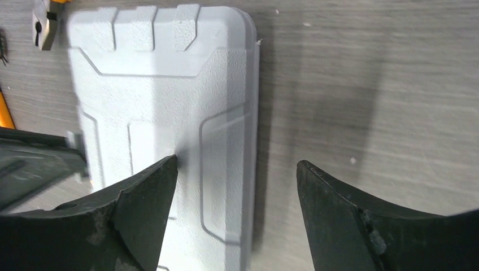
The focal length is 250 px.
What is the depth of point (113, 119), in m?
0.158
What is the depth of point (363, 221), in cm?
7.0
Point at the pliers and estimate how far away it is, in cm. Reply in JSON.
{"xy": [44, 36], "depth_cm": 24.3}
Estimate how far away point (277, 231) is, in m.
0.192
